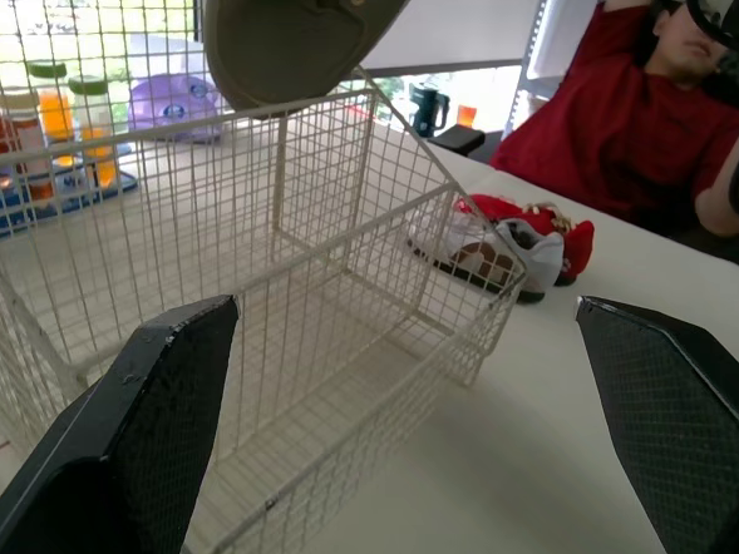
Q1. What is the range offset of point (372, 318) behind point (715, 458) in metres? Leave out the unit.
A1. 0.365

Q2. How far is point (709, 197) from where the picture was taken in metres? Leave out the unit.
A2. 0.922

Q3. Hey, which is nearer the camera, point (210, 308) or point (255, 479)?
A3. point (210, 308)

Q4. Between point (296, 426) and point (615, 105), which is at greater depth?
A4. point (615, 105)

Q5. What is the distance between point (255, 479) and point (615, 105), measured point to point in metres? Leave out the unit.
A5. 1.089

